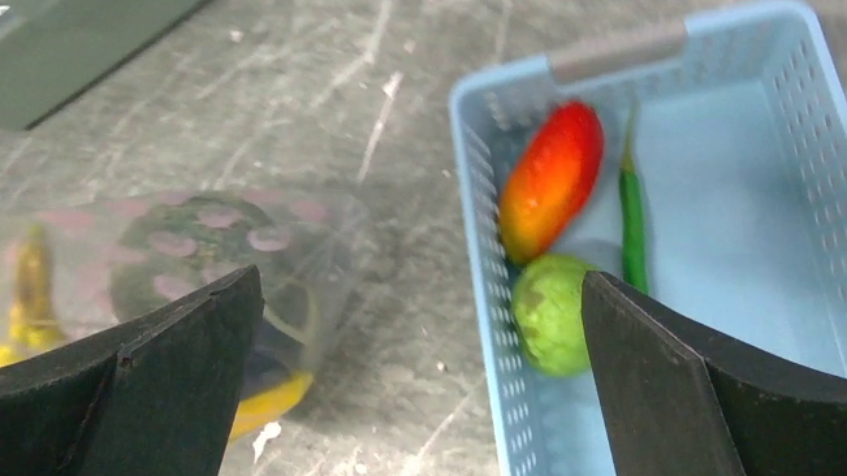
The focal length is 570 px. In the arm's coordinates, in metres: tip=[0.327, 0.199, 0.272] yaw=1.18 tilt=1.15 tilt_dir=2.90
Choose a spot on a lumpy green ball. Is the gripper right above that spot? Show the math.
Lumpy green ball: at (545, 299)
Going straight down, the gripper lands at: (540, 320)
Error right in the image ≈ 0.004 m
Error up in the image ≈ 0.011 m
Image right, in the arm's axes = (cos(yaw), sin(yaw)) = (cos(1.18), sin(1.18)) = (0.381, 0.925)
Image up, in the arm's axes = (-sin(yaw), cos(yaw)) = (-0.925, 0.381)
Move = error right × image right + error up × image up = 0.004 × (0.381, 0.925) + 0.011 × (-0.925, 0.381) = (-0.009, 0.008) m
Target = tip + move = (0.327, 0.199) + (-0.009, 0.008) = (0.318, 0.207) m
Distance to move = √((-0.009)² + 0.008²) = 0.012 m
Lined up (within 0.02 m)? 0.012 < 0.02, so yes
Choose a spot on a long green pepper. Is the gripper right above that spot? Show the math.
Long green pepper: at (634, 250)
Going straight down, the gripper lands at: (540, 320)
Error right in the image ≈ 0.054 m
Error up in the image ≈ 0.047 m
Image right, in the arm's axes = (cos(yaw), sin(yaw)) = (cos(1.18), sin(1.18)) = (0.381, 0.925)
Image up, in the arm's axes = (-sin(yaw), cos(yaw)) = (-0.925, 0.381)
Move = error right × image right + error up × image up = 0.054 × (0.381, 0.925) + 0.047 × (-0.925, 0.381) = (-0.023, 0.068) m
Target = tip + move = (0.327, 0.199) + (-0.023, 0.068) = (0.304, 0.267) m
Distance to move = √((-0.023)² + 0.068²) = 0.072 m
Lined up (within 0.02 m)? 0.072 ≥ 0.02, so no
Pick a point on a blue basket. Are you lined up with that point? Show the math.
Blue basket: at (776, 263)
Going straight down, the gripper lands at: (540, 320)
Error right in the image ≈ 0.140 m
Error up in the image ≈ 0.036 m
Image right, in the arm's axes = (cos(yaw), sin(yaw)) = (cos(1.18), sin(1.18)) = (0.381, 0.925)
Image up, in the arm's axes = (-sin(yaw), cos(yaw)) = (-0.925, 0.381)
Move = error right × image right + error up × image up = 0.140 × (0.381, 0.925) + 0.036 × (-0.925, 0.381) = (0.020, 0.143) m
Target = tip + move = (0.327, 0.199) + (0.020, 0.143) = (0.347, 0.342) m
Distance to move = √(0.020² + 0.143²) = 0.144 m
Lined up (within 0.02 m)? 0.144 ≥ 0.02, so no
